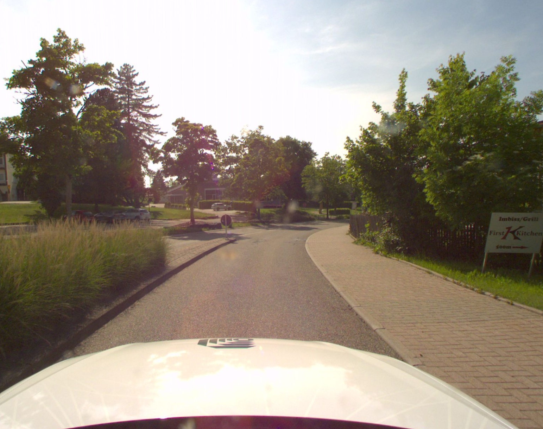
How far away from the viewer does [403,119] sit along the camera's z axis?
34.8 ft

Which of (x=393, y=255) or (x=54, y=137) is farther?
(x=54, y=137)

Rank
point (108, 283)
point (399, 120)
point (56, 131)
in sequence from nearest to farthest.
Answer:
point (108, 283) → point (399, 120) → point (56, 131)

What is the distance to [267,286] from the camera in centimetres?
684

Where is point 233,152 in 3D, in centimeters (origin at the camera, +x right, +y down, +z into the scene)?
(-709, -1075, 5988)

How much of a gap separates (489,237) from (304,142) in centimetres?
6990

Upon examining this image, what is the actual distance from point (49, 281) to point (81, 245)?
1.05m

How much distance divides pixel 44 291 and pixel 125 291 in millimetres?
2355

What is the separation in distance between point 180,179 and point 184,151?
3.49 metres

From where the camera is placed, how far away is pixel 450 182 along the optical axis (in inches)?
352

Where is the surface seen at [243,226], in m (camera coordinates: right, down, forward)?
(-2.98, 1.18, 34.32)

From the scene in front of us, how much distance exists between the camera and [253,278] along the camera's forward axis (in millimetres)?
7695

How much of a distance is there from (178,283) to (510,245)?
6614 mm

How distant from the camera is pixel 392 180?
36.4 ft

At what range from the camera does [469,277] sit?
7.02 metres

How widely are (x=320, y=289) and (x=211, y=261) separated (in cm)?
440

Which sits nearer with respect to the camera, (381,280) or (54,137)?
(381,280)

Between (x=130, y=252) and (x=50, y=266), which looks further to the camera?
(x=130, y=252)

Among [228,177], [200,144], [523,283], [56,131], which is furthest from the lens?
[228,177]

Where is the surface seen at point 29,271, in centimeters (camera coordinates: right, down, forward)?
(-254, 59, 325)

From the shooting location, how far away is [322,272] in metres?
8.54

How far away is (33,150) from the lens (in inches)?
492

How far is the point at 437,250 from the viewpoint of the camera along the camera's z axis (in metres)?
10.3
